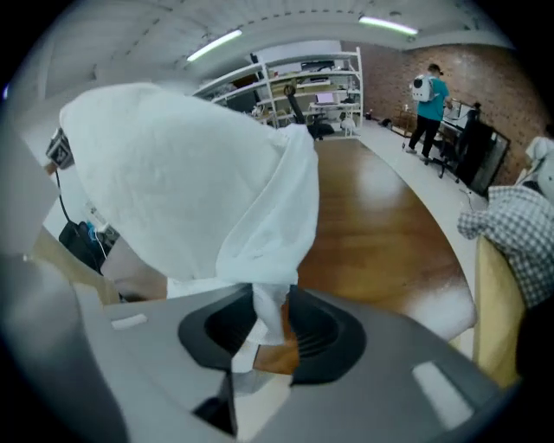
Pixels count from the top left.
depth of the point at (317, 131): 50.6 inches.
